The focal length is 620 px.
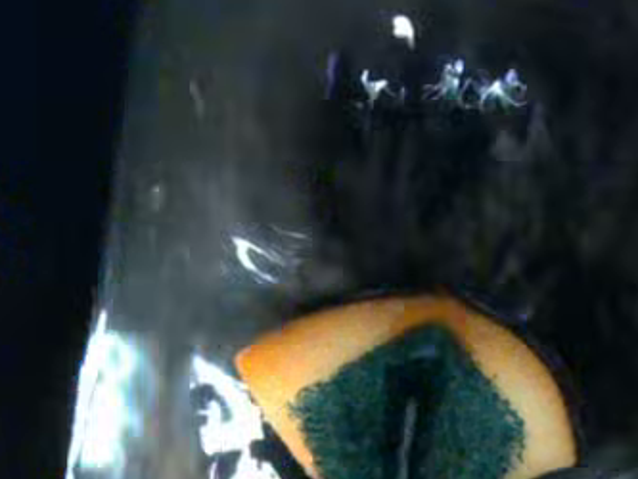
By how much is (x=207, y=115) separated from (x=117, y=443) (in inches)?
2.33

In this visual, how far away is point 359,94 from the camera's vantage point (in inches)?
3.78

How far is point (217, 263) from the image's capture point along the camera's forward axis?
105 mm

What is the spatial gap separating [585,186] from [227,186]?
56 mm

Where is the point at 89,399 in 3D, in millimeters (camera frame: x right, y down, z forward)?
(-39, 28, 113)

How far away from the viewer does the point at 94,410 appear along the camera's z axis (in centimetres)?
11.3

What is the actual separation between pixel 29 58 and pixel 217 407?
0.196 feet

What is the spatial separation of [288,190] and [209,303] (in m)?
0.02

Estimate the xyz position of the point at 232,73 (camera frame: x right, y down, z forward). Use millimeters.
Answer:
(-13, -26, 100)

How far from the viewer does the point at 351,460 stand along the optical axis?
8.0 centimetres

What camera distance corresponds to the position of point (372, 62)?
0.10m

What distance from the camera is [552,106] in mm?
89

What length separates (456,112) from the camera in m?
0.09

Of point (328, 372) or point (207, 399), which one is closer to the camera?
point (328, 372)

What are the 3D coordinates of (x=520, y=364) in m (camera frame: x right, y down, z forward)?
(0.029, 0.018, 0.087)

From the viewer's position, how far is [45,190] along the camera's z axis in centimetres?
9.1

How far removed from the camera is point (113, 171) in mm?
104

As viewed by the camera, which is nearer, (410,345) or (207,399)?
(410,345)

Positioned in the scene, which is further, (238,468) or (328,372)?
(238,468)

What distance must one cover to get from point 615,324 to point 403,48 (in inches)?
2.10

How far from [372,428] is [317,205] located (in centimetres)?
3.6
